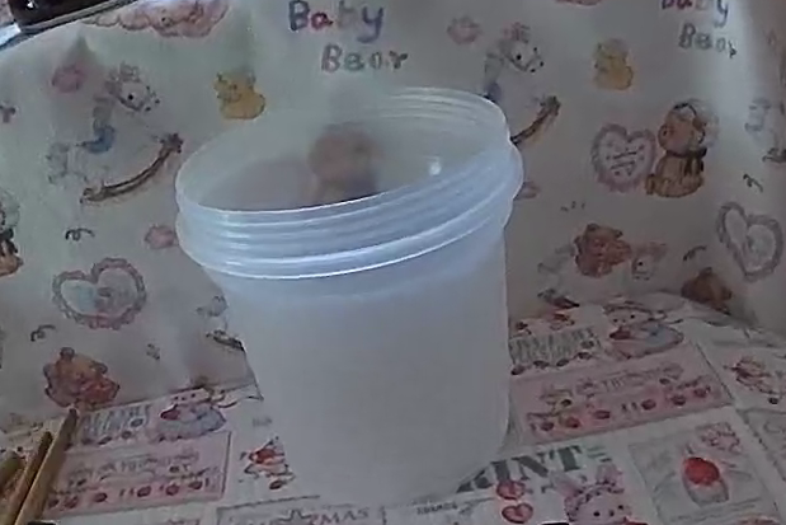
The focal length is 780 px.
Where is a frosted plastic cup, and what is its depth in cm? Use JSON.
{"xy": [366, 313], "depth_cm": 18.3}
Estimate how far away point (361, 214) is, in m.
0.170
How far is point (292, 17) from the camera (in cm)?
23.4
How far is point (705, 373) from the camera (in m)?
0.248
